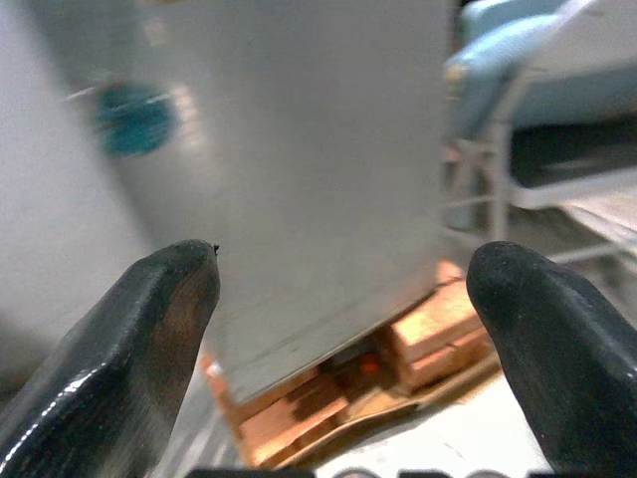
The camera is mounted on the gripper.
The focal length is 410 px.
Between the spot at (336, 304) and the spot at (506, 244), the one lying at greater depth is the spot at (336, 304).
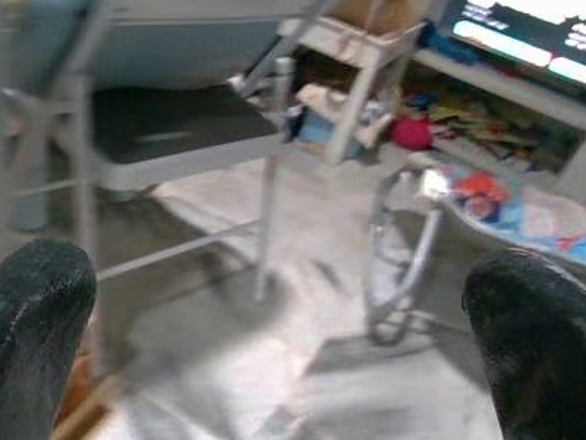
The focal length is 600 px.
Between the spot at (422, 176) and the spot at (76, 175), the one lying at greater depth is the spot at (422, 176).
